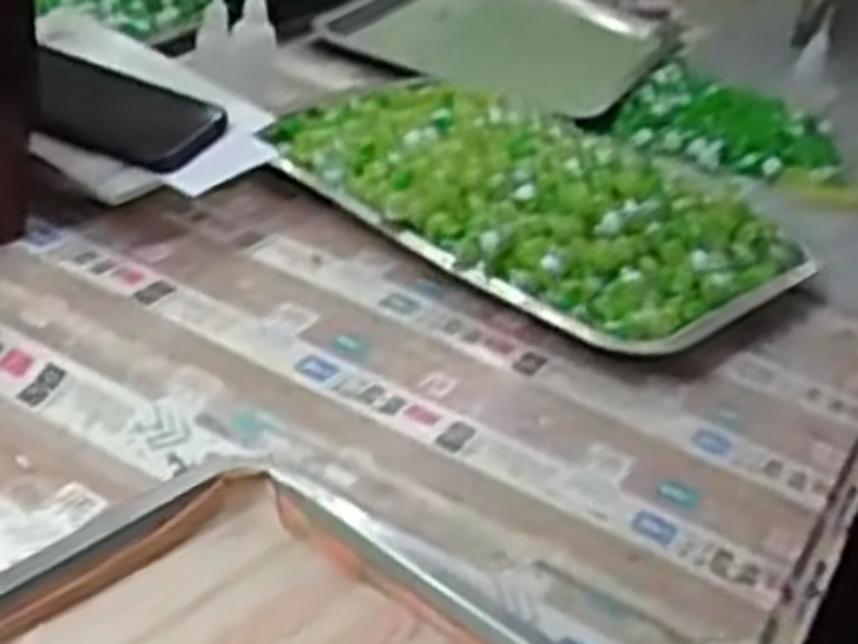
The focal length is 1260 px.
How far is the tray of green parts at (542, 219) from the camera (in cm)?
81.1
